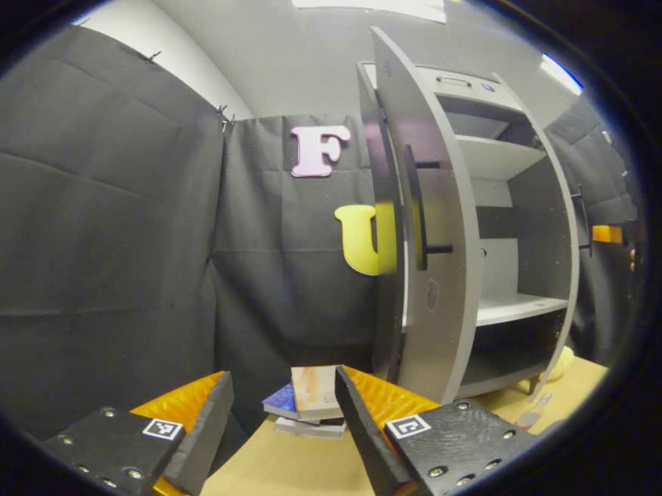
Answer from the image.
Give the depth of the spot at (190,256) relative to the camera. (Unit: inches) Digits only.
31.8
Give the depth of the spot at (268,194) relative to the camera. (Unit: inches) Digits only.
39.6
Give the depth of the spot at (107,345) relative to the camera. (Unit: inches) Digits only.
15.2
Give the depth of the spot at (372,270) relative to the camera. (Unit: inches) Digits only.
36.2
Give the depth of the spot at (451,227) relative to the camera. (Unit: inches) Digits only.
9.1
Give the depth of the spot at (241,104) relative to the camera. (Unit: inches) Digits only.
78.7
